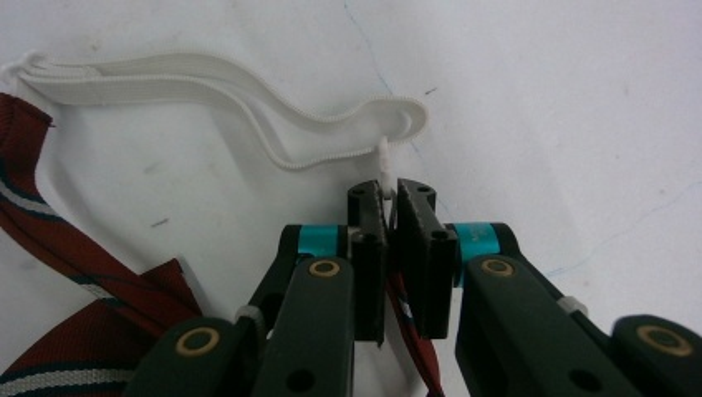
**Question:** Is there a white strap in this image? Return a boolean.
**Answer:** True

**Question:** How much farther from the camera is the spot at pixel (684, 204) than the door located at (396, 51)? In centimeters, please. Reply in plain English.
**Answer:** There isn't a door in this view.

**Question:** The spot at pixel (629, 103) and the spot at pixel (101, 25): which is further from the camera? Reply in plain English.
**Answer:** My answer is the spot at pixel (629, 103).

